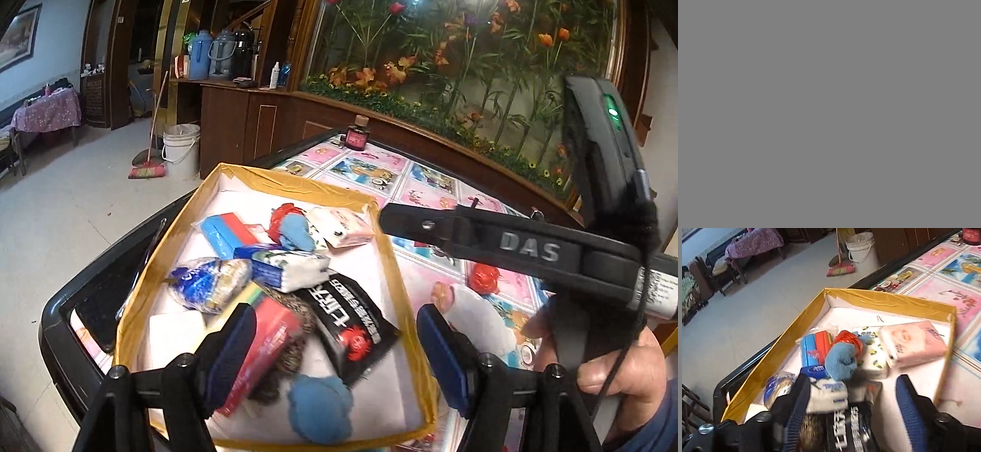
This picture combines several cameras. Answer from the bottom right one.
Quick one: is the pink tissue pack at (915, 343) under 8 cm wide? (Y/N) Y
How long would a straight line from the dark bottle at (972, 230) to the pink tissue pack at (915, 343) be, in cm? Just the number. 40.0
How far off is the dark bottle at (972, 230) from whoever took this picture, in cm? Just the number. 40.3
